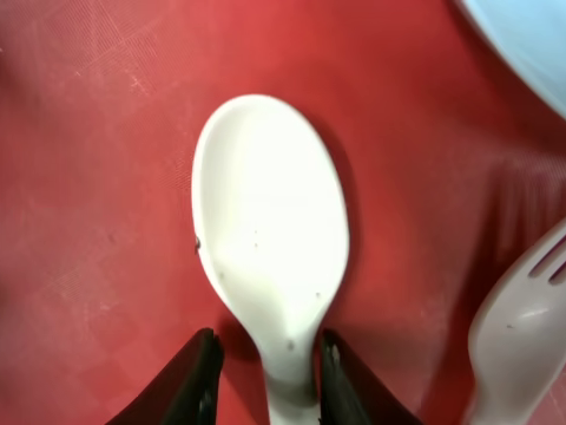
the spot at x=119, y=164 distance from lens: 0.088m.
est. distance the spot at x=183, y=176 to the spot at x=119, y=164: 0.015m.
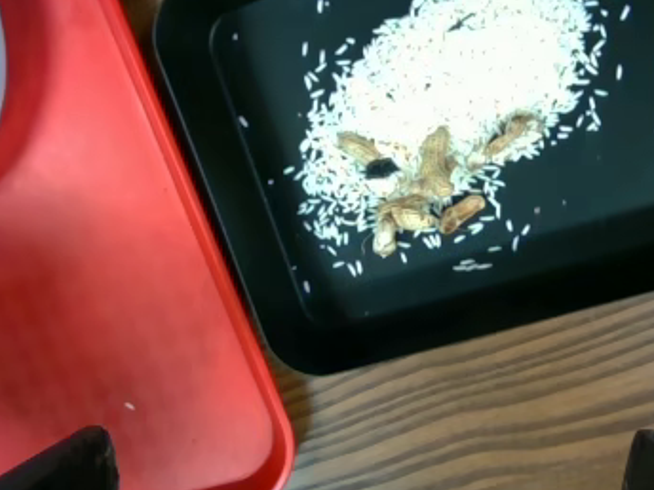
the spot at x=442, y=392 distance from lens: 0.325m.
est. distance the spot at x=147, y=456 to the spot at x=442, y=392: 0.176m.
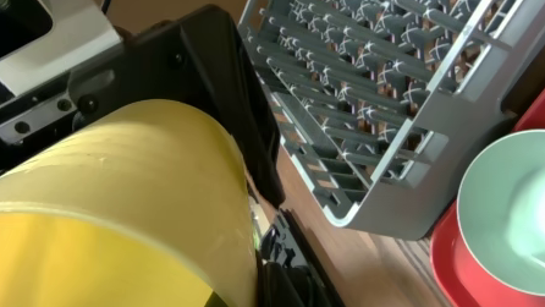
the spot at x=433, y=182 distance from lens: 0.387m.
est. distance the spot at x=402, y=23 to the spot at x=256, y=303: 0.482m.
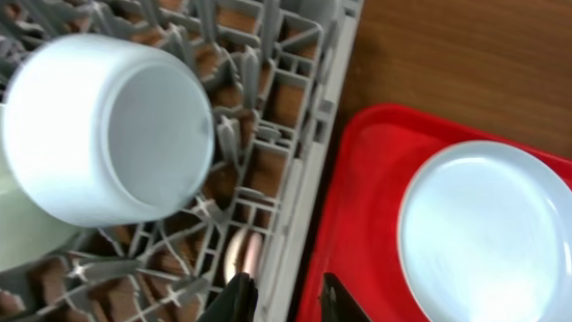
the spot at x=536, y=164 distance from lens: 0.310m.
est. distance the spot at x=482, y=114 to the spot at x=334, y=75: 0.211m.
